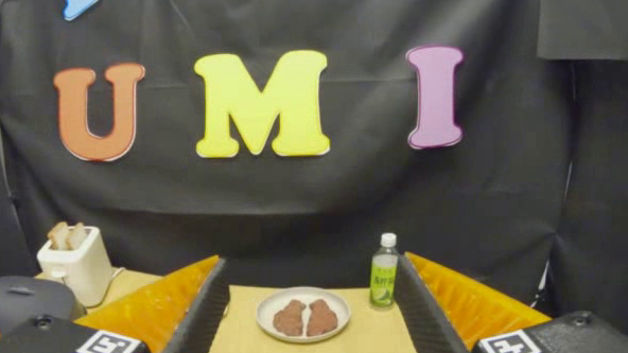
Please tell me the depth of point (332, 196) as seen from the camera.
91 centimeters, roughly.
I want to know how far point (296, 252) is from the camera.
Close to 95 centimeters.
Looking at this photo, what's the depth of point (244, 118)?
Its depth is about 87 centimeters.
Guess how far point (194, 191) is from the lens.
It's roughly 89 centimeters from the lens.
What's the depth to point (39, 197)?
About 80 centimeters from the camera.
